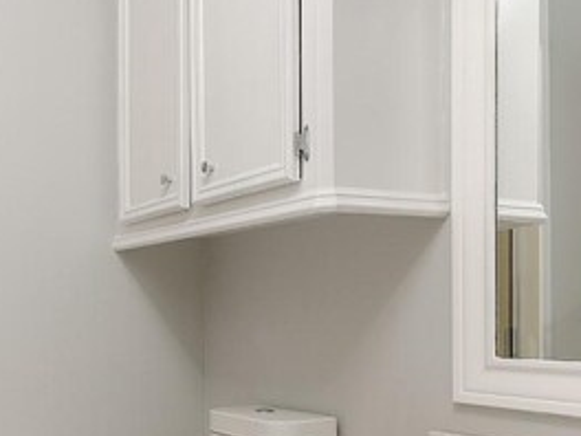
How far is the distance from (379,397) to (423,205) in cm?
44

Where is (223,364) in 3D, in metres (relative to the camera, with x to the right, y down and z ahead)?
(-0.20, 0.43, 2.34)

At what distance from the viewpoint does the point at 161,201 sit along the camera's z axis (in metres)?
2.04

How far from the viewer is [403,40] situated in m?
1.61

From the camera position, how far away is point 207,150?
72.0 inches

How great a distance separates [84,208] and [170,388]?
0.60m

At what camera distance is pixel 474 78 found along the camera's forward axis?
1.58 meters

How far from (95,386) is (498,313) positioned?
124cm

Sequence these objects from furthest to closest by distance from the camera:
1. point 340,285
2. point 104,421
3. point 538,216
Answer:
point 104,421
point 340,285
point 538,216

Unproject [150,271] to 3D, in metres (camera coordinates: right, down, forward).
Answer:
(-0.42, 0.16, 2.39)

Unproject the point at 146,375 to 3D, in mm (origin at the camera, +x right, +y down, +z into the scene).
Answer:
(-430, 468, 2345)

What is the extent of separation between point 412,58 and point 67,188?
1104 millimetres

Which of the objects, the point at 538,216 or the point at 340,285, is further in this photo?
the point at 340,285

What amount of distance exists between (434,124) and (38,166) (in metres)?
1.15

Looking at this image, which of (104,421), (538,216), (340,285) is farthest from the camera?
(104,421)

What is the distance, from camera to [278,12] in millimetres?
1617

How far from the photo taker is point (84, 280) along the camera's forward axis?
7.45ft

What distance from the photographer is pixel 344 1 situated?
60.2 inches

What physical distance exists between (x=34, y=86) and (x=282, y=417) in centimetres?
114

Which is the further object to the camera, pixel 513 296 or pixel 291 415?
pixel 291 415

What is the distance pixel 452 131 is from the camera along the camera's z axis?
1613mm

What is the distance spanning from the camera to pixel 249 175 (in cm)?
167

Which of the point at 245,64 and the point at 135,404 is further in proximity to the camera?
the point at 135,404
